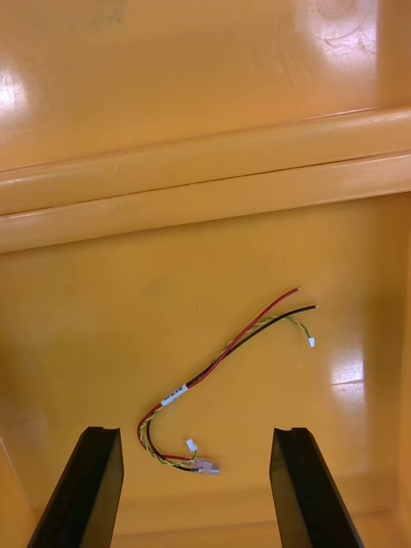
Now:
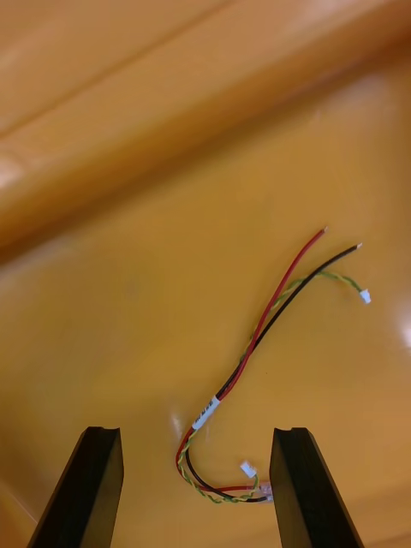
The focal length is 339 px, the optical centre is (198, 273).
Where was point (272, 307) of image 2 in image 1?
[247, 331]
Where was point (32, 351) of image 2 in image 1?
[57, 315]
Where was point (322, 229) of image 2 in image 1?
[296, 288]
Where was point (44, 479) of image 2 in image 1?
[26, 416]
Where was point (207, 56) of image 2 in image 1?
[267, 193]
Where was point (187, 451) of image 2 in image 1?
[149, 421]
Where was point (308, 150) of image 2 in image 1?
[303, 234]
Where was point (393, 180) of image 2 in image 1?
[352, 270]
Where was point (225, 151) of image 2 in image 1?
[248, 217]
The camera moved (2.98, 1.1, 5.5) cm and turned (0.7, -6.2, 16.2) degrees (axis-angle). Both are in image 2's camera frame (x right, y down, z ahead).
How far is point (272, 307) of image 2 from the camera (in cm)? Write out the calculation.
Match in image 1: (247, 331)
Lens distortion: small
With the camera's turn undone = (247, 331) rotated by (-0.7, 6.2, -16.2) degrees = (300, 315)
Shift in x = 300 - 272 = 28 px
Pixels from centre = 300 - 198 = 102 px
Depth = (focal length * move right - pixels from centre * move ahead) / shift = (339 * 2.98 - 102 * 5.5) / 28 = (1010.22 - 561) / 28 = 449.22 / 28 = 16.0 cm
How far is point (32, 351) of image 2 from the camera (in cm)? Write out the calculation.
Match in image 1: (57, 315)
Lens distortion: small
With the camera's turn undone = (57, 315) rotated by (-0.7, 6.2, -16.2) degrees = (115, 349)
Shift in x = 115 - 32 = 83 px
Pixels from centre = 115 - 198 = -83 px
Depth = (focal length * move right - pixels from centre * move ahead) / shift = (339 * 2.98 - (-83) * 5.5) / 83 = (1010.22 - (-456.5)) / 83 = 1466.72 / 83 = 17.7 cm
